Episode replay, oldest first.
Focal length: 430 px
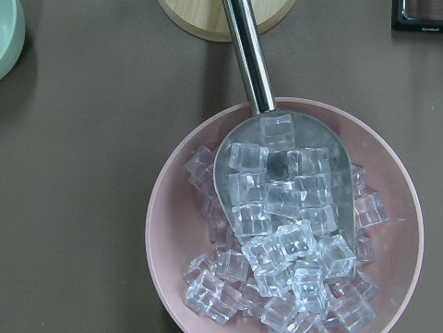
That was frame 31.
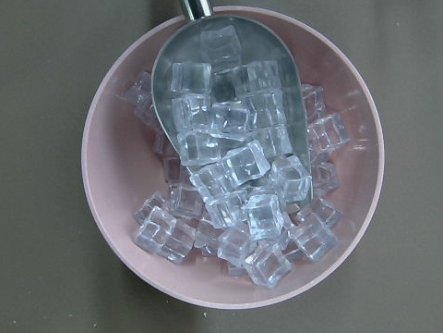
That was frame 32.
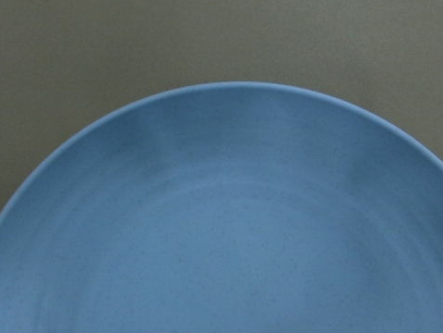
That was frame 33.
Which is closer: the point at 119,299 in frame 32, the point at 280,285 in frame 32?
The point at 280,285 in frame 32
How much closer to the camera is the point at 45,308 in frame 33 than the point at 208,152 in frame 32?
10.6 cm
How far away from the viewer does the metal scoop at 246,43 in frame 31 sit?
28.3 cm
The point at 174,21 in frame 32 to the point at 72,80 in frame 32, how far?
14.2 cm
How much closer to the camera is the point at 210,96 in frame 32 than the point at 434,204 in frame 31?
10.1 cm
